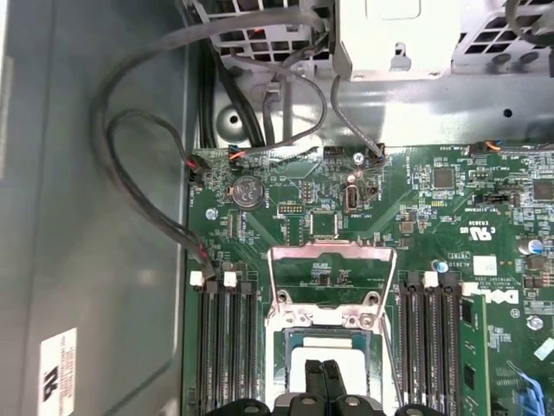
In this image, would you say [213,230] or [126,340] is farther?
[213,230]

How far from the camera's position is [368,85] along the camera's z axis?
0.777 feet

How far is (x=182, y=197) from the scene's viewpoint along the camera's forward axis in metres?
0.222

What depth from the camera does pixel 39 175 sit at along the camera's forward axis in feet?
0.347

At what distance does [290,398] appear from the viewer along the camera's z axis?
0.365 ft

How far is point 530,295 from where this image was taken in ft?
0.657

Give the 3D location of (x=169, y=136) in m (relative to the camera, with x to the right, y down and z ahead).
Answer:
(-0.064, -0.044, 0.204)

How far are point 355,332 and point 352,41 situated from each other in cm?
15.5

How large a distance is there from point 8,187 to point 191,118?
0.507ft

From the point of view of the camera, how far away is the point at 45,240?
10.8 centimetres

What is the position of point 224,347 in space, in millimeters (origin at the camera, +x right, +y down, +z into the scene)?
(-33, 84, 213)

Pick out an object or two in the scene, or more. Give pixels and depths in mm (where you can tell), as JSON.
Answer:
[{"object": "cpu cover", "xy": [333, 250]}, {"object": "white printed label", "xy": [59, 368], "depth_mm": 114}]

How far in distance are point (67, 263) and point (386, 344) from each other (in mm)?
169

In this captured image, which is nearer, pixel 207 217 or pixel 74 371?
pixel 74 371

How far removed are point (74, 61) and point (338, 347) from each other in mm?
189

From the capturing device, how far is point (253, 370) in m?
0.210

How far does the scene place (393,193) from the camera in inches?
8.43

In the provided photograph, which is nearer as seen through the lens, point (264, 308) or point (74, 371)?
point (74, 371)
